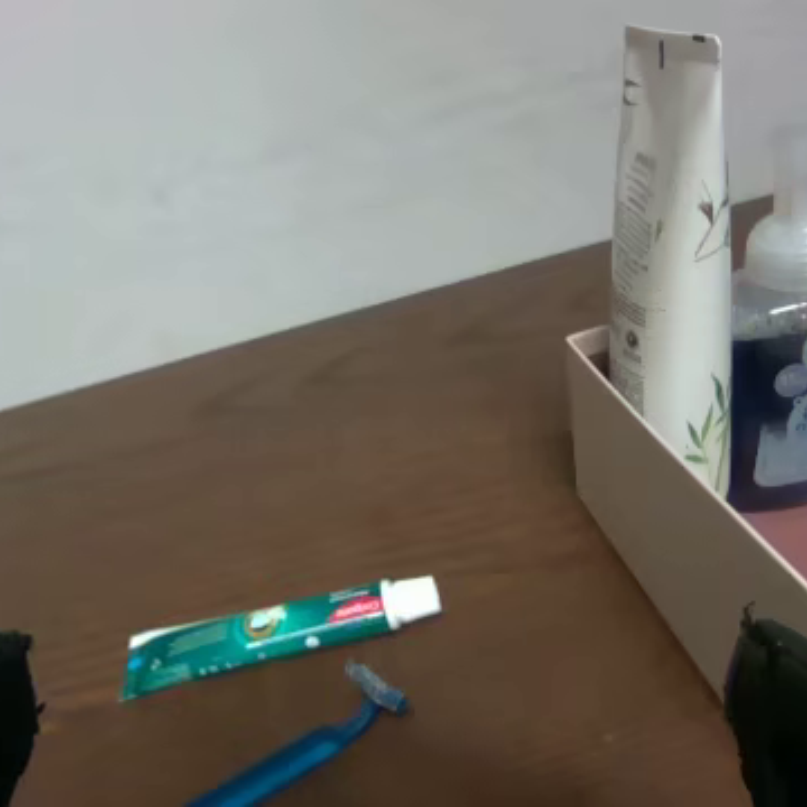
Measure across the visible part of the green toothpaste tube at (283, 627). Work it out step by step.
Real size ≈ 14.3 cm
Endpoints: (128, 668), (436, 588)
Size in pixels = sqrt((436 - 128)^2 + (668 - 588)^2) = 318 px
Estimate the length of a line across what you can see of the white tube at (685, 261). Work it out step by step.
Real size ≈ 4.2 cm
Endpoints: (613, 261), (729, 261)
Size in pixels = 729 - 613 = 116 px
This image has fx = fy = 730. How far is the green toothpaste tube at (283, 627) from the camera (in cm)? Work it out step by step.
Distance from the camera = focal length * real size / size in pixels = 730 * 14.3 / 318 = 32.8 cm
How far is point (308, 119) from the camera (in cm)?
54.4
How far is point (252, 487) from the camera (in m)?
0.436
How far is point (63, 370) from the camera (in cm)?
59.8
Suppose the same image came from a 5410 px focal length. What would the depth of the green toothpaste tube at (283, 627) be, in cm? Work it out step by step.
Distance from the camera = focal length * real size / size in pixels = 5410 * 14.3 / 318 = 243.3 cm
